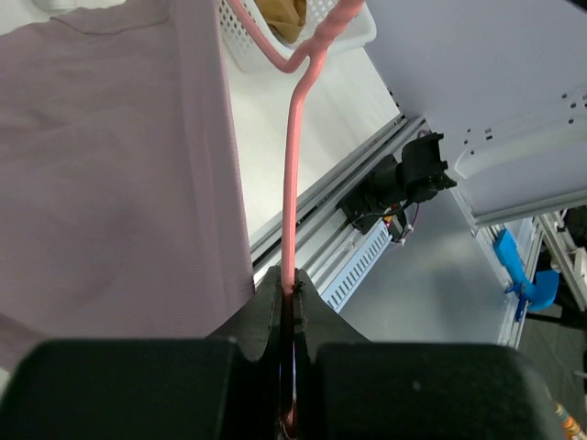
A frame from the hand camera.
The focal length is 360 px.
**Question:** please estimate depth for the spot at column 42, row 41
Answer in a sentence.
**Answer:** From the lens, the spot at column 42, row 41 is about 33.6 centimeters away.

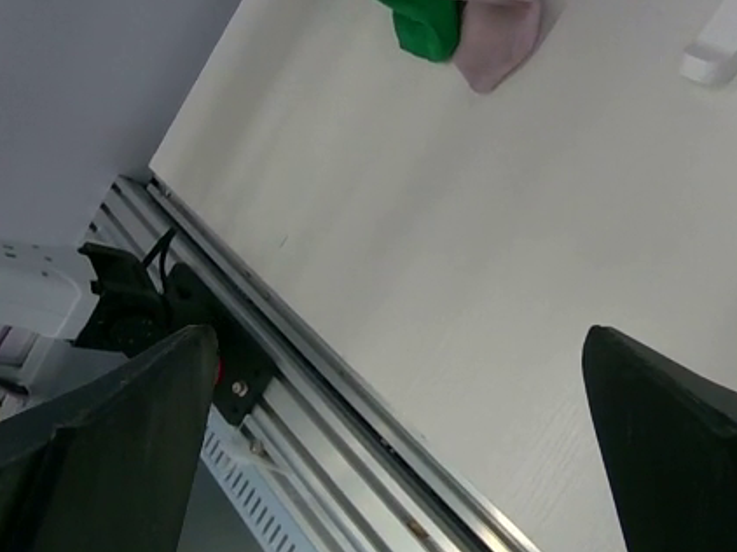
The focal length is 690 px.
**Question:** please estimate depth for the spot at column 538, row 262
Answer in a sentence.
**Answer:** From the lens, the spot at column 538, row 262 is about 48.1 centimeters away.

